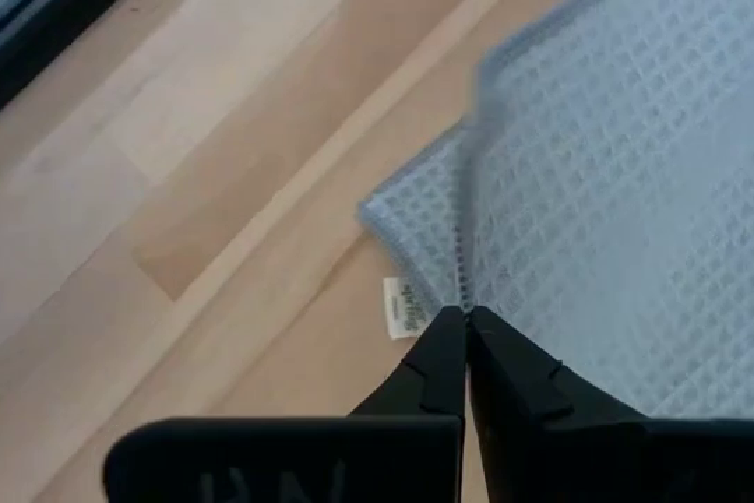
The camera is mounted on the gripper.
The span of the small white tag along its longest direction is 24 mm.
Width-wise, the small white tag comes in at 15 mm.
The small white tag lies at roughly 181 mm from the camera.
